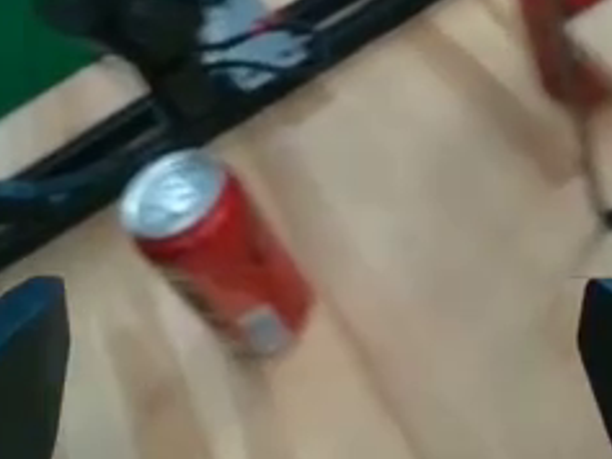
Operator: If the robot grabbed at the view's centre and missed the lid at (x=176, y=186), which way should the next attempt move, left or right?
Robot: left
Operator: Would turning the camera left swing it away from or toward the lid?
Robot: toward
